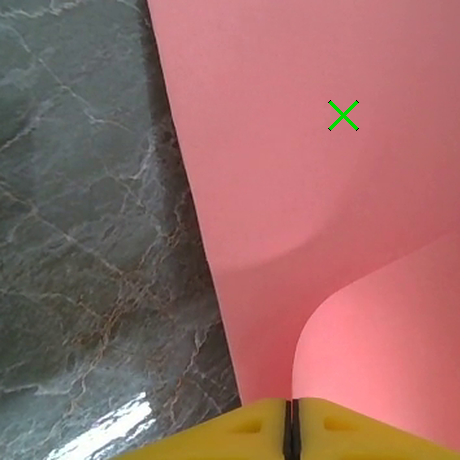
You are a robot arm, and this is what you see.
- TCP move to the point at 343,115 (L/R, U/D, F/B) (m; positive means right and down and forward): +0.014, -0.041, +0.069
